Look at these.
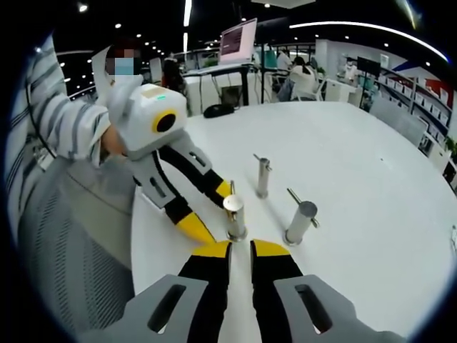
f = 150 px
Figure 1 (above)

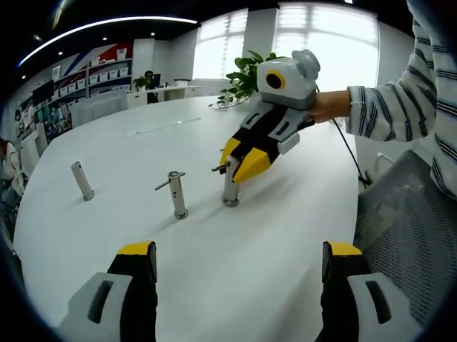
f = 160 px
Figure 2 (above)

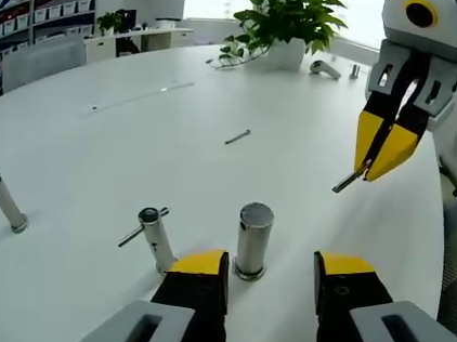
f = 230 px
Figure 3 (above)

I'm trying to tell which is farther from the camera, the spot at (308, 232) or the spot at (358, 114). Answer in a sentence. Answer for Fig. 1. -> From the camera's viewpoint, the farther of the spot at (308, 232) and the spot at (358, 114) is the spot at (358, 114).
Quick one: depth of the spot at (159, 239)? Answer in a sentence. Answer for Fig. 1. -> The spot at (159, 239) appears at a camera distance of 17.5 centimetres.
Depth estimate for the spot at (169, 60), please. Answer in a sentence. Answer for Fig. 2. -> The range from the camera to the spot at (169, 60) is 399.6 centimetres.
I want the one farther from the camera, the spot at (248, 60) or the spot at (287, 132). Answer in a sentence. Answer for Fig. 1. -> Out of the spot at (248, 60) and the spot at (287, 132), the one further from the camera is the spot at (248, 60).
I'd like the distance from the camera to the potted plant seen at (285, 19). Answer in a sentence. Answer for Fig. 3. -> The depth at the potted plant seen at (285, 19) is 62.2 centimetres.
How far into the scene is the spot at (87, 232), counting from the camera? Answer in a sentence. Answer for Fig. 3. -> The spot at (87, 232) is at a depth of 18.2 centimetres.
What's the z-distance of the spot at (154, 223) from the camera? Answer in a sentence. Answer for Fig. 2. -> The spot at (154, 223) sits 17.7 centimetres from the camera.
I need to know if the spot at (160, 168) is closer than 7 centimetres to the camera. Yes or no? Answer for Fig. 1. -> No
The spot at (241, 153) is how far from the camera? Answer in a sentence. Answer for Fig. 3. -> As far as I can tell, the spot at (241, 153) is 30.2 centimetres from the camera.
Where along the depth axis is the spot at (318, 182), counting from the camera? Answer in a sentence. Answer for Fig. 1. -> Measured from the camera, the spot at (318, 182) is 23.7 centimetres away.
